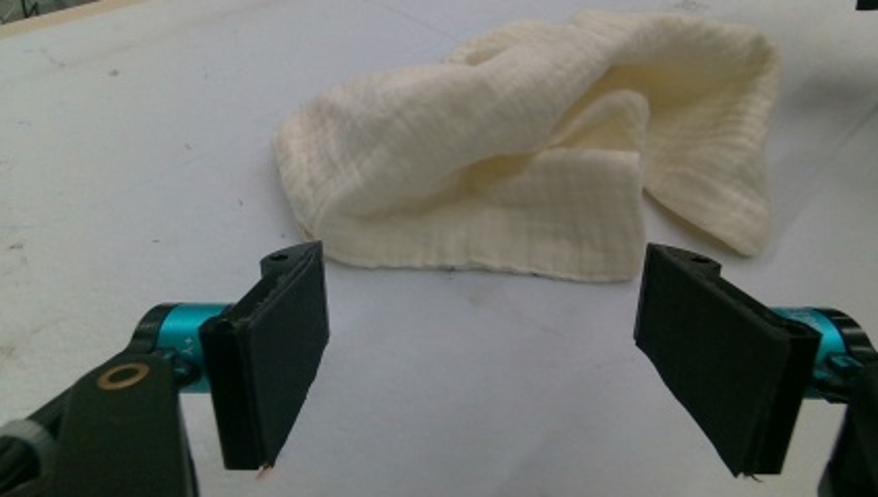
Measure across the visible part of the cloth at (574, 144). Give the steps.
Physical size ≈ 22.4 cm
Endpoints: (276, 135), (762, 151)
Size in the image = √((762 − 276)² + (151 − 135)²) = 486 px
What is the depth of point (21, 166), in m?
0.22
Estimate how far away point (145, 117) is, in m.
0.25
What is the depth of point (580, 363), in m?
0.17
